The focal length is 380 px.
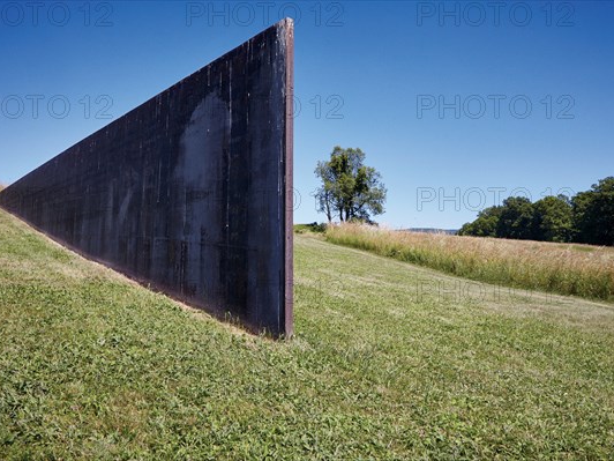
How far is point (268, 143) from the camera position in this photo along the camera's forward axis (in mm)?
4826

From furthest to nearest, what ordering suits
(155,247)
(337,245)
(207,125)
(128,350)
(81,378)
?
(337,245)
(155,247)
(207,125)
(128,350)
(81,378)

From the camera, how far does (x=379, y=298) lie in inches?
310

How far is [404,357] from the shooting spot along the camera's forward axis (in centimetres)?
439

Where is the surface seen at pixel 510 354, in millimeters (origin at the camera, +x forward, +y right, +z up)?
(5076, 2681, -1628)

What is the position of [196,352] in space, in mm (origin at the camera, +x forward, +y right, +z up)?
(3826, -1117, -1238)

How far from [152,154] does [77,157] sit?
5753mm

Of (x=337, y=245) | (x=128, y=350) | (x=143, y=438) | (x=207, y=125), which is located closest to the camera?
(x=143, y=438)

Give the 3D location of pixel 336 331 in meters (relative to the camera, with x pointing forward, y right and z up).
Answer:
(5.17, 0.40, -1.36)

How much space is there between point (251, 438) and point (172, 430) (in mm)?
538

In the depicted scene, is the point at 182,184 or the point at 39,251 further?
the point at 39,251

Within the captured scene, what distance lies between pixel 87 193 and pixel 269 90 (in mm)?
8149

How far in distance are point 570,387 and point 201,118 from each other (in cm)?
606

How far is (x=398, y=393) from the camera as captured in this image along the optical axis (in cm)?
342

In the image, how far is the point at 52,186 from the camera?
45.1 feet

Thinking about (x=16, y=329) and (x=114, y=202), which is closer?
(x=16, y=329)

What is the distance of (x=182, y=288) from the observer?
6.26 meters

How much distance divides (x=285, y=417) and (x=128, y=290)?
14.4ft

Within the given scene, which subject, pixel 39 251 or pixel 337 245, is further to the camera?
pixel 337 245

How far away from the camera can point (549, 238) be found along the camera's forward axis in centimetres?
6744

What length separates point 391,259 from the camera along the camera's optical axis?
1828 cm

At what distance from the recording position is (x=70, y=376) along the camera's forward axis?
10.1 ft

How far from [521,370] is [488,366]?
14.9 inches
